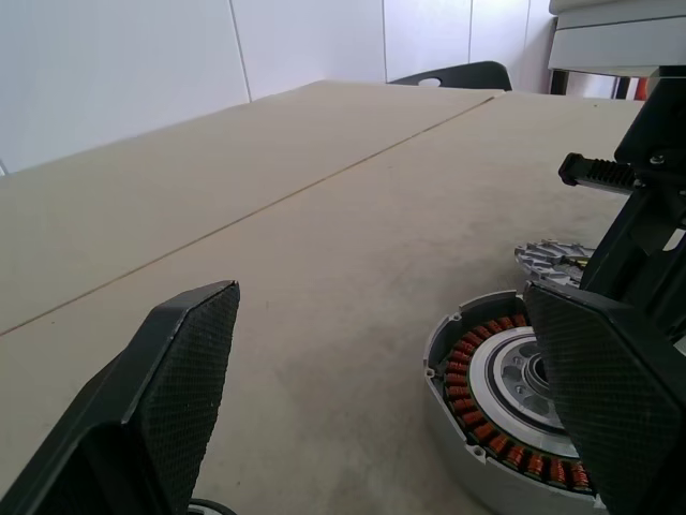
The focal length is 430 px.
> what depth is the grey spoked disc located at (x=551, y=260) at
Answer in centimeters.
Close to 20.9cm.
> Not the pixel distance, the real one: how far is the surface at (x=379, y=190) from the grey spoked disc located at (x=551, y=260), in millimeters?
About 168mm.
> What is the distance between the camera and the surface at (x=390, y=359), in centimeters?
About 18.8cm from the camera.
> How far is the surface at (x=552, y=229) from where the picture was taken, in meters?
It's roughly 0.274m from the lens.
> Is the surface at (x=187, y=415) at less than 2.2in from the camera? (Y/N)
N.
